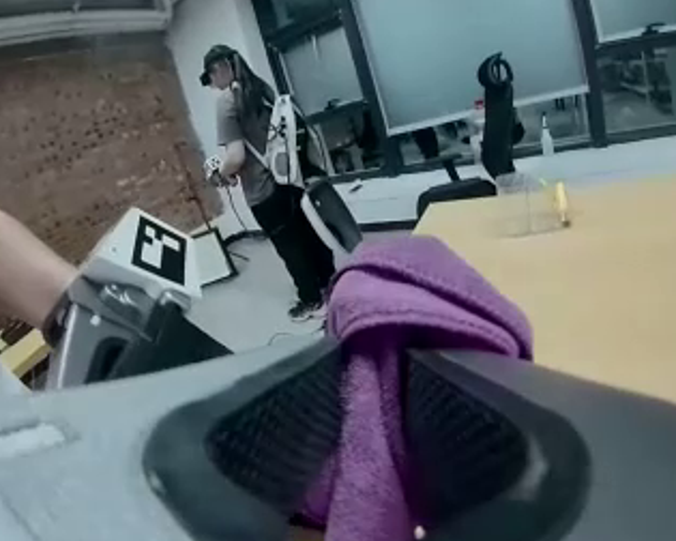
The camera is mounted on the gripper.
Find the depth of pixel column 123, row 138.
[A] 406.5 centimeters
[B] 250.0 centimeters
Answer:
[B]
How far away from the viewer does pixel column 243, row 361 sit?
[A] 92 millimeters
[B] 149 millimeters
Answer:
[A]
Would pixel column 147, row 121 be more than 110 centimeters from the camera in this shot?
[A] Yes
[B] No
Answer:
[A]
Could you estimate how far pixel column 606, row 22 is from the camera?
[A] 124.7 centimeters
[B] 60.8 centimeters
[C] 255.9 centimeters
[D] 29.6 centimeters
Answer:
[A]
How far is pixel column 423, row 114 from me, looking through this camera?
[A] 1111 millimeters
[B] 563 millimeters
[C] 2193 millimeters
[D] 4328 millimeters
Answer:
[C]
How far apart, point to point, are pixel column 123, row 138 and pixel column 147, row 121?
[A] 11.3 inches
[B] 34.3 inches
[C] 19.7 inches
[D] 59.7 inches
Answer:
[A]
